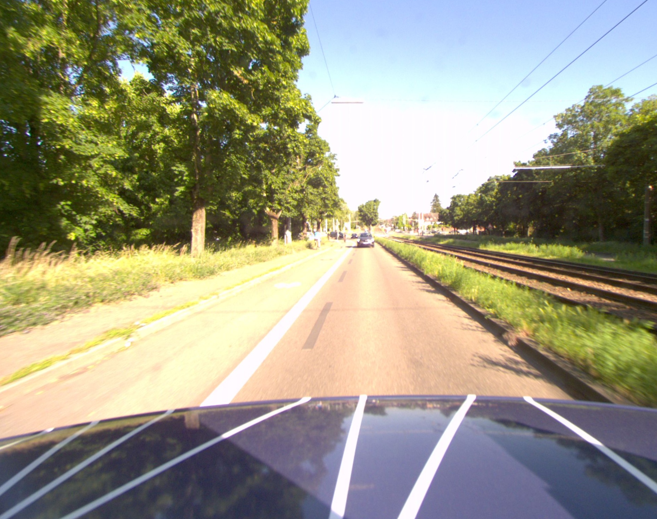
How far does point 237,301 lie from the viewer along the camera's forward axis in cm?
876

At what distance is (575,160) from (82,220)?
1420 inches

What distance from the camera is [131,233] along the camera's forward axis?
2104cm

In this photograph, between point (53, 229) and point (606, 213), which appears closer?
point (53, 229)

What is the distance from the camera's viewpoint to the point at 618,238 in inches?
1095

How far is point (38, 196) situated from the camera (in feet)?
38.4

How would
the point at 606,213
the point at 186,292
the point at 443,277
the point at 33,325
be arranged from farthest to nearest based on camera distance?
the point at 606,213 > the point at 186,292 > the point at 443,277 > the point at 33,325

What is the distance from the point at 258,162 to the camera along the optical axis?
50.7ft

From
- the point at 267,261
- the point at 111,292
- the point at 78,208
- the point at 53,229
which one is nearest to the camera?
the point at 111,292

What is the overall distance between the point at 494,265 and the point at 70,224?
1764 centimetres

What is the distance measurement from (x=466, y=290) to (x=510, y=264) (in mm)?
10163

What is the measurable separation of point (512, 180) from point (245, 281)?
143 ft

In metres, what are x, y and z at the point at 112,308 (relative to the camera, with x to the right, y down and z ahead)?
(-4.43, 0.98, 7.32)

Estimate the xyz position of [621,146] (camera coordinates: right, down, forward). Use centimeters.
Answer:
(1945, -744, 1869)

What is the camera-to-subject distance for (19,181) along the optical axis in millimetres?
9892

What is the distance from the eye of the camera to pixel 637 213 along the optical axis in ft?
83.3

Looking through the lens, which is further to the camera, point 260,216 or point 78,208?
point 260,216

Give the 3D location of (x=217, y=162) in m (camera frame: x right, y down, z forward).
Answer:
(-4.65, -4.17, 14.06)

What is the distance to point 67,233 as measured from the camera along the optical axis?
11013 millimetres

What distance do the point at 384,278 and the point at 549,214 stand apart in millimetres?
36943

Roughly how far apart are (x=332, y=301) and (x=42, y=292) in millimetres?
5583

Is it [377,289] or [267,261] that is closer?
[377,289]

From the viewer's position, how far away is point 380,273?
1267cm
